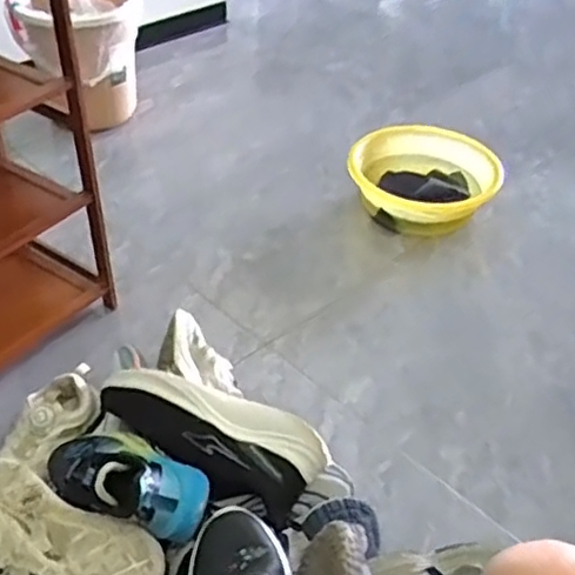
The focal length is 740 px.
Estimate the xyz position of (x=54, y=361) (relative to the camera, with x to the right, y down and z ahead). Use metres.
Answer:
(-0.384, 0.123, 1.221)

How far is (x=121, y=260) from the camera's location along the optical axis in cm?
132.2

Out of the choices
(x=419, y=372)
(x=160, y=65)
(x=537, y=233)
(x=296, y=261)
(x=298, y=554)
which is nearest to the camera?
(x=298, y=554)

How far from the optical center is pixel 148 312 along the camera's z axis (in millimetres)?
1261

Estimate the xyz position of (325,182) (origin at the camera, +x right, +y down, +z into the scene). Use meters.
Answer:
(0.081, -0.225, 1.611)

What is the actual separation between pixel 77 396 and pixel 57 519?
0.741 ft

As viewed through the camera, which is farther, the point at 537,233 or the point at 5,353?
the point at 537,233

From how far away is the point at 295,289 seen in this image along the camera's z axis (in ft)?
4.28

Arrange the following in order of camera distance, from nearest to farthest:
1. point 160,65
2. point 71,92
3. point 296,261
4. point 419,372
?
point 71,92 < point 419,372 < point 296,261 < point 160,65

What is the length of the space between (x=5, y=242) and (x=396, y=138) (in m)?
0.79

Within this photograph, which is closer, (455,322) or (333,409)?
(333,409)

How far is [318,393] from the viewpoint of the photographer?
42.84 inches

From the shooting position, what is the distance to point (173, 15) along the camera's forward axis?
213.9cm

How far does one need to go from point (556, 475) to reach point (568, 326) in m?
0.32

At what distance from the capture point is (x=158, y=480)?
2.610ft

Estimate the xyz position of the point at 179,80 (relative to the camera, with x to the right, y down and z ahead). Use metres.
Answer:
(-0.254, -0.485, 1.767)

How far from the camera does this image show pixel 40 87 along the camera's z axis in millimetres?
995

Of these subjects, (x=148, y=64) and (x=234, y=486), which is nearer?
(x=234, y=486)

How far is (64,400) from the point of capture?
1018mm

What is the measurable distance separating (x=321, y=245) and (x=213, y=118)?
49.6 cm

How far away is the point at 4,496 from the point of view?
85.7 centimetres

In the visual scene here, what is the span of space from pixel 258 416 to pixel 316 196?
29.17 inches

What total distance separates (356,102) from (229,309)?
2.633ft
